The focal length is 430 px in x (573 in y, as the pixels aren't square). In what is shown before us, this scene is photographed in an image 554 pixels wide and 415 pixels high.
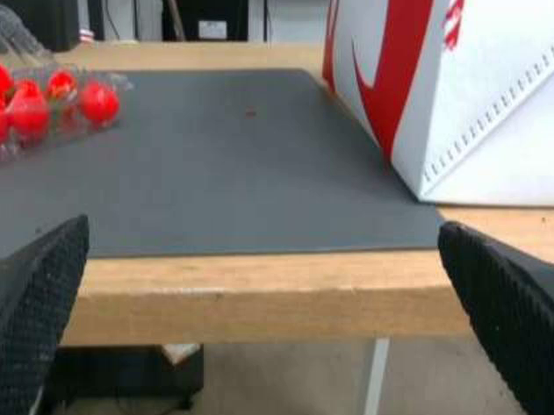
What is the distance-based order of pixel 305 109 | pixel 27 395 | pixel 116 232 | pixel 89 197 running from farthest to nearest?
pixel 305 109, pixel 89 197, pixel 116 232, pixel 27 395

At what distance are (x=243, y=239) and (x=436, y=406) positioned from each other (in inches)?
48.66

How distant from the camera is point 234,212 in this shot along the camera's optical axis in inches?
9.23

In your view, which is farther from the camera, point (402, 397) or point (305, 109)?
point (402, 397)

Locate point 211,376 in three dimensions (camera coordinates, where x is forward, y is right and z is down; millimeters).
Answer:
(1253, -199, 379)

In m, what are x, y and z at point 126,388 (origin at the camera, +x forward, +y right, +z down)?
(1.125, -0.414, 0.373)

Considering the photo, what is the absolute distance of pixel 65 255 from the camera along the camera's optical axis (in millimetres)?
97

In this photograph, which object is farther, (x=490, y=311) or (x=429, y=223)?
(x=429, y=223)

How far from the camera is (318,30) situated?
2723 millimetres

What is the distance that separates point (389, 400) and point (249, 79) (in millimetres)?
993

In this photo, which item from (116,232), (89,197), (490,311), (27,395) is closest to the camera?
(27,395)

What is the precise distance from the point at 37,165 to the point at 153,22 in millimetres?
2542

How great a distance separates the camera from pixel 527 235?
0.232 m

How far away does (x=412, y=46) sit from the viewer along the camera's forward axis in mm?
256

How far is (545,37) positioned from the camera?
231 mm

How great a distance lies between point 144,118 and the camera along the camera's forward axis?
1.223 ft

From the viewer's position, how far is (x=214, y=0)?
2.683 metres

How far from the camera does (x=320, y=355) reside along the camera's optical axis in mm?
1383

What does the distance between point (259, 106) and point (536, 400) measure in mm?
349

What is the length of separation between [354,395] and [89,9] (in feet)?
3.762

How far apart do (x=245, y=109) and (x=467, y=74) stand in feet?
0.724

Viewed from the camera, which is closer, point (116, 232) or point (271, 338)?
point (271, 338)

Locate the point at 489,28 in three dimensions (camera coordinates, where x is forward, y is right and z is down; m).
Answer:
(0.226, 0.105, -0.067)
